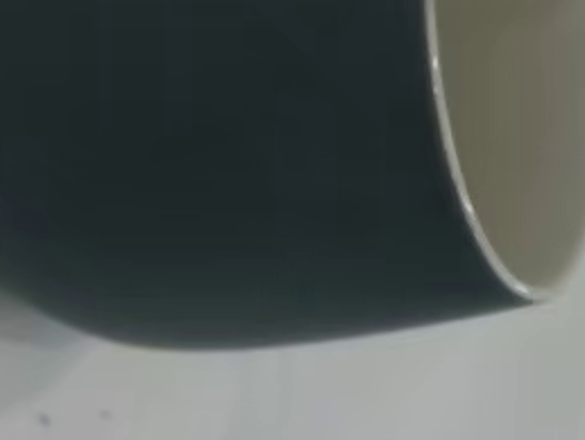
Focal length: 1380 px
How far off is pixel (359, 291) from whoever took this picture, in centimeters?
The camera is 19.3 centimeters from pixel (359, 291).

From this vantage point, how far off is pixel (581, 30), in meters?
It's roughly 0.232 meters from the lens.

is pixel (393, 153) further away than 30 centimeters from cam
Nope.

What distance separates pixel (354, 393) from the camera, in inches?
13.6 inches from the camera.

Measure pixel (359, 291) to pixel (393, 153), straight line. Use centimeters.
Somewhere around 2.7 centimeters.

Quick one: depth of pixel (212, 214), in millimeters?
Pixel (212, 214) sits about 190 millimeters away.

